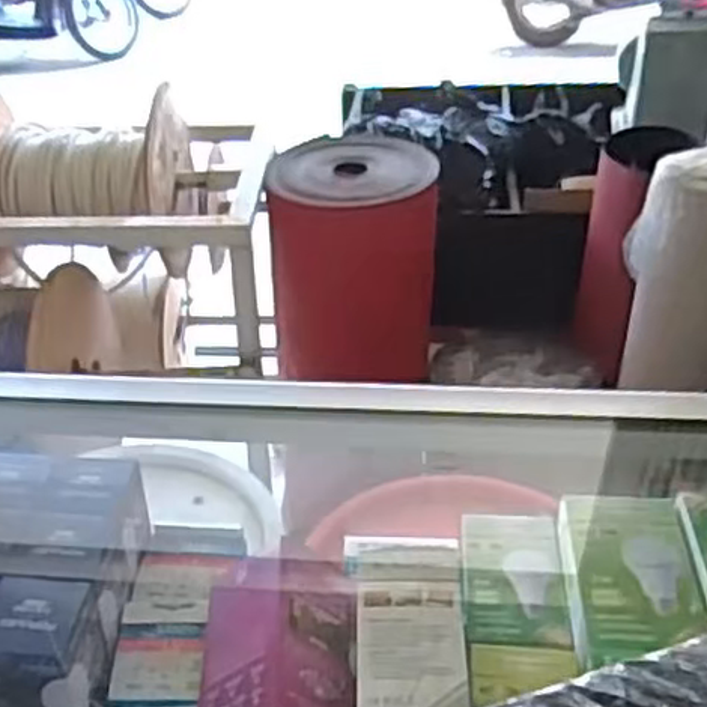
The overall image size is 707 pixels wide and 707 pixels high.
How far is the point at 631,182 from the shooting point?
134.0 cm

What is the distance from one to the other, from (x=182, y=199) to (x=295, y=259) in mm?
210

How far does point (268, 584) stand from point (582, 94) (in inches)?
59.82

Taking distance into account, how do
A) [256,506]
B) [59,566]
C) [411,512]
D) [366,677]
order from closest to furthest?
[366,677], [59,566], [411,512], [256,506]

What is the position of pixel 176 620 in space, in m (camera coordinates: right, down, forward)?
(-0.104, 0.157, 0.541)

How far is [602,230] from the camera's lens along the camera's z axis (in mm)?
1438

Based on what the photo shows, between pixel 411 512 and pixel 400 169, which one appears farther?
pixel 400 169

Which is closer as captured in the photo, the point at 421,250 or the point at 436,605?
the point at 436,605

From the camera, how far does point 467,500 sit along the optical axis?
0.851 meters

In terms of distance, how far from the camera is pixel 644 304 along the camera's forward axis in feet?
4.256

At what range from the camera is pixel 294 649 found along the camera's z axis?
470 mm

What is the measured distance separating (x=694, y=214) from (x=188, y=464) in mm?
667

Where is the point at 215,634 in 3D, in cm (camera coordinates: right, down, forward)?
(-7.6, 15.6, 51.3)

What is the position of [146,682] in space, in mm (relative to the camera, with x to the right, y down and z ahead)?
(-115, 183, 508)

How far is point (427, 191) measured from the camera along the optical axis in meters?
1.384

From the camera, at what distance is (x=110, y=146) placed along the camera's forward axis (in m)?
1.331

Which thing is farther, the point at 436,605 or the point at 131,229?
the point at 131,229

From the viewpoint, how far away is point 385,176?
1385 mm

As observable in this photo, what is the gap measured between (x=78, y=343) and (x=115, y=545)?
83.4 centimetres

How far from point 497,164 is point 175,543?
1.203 m

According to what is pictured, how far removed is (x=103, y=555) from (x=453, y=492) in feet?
1.350

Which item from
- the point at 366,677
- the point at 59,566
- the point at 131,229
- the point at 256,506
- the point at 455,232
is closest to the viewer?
the point at 366,677

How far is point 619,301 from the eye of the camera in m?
1.376
